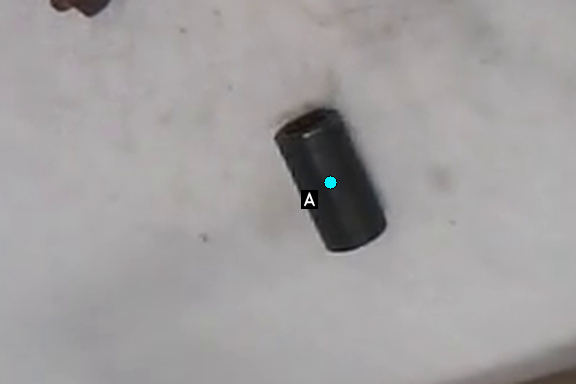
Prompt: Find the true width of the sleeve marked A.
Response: Around 1.8cm.

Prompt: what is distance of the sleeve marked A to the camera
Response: Around 27.2cm.

